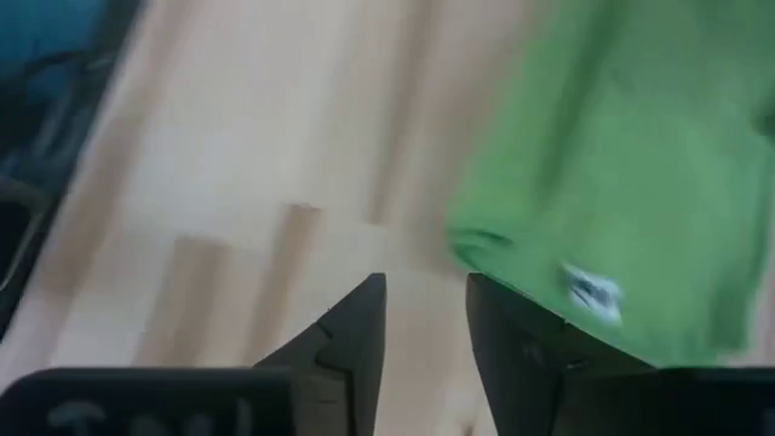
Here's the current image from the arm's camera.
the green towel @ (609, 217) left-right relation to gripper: right
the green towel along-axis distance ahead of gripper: 7.5 cm
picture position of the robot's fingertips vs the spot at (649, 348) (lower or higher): higher
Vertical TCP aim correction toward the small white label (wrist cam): down
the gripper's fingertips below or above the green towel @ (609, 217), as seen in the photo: below
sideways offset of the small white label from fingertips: right: 8.2 cm
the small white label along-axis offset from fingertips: 5.5 cm
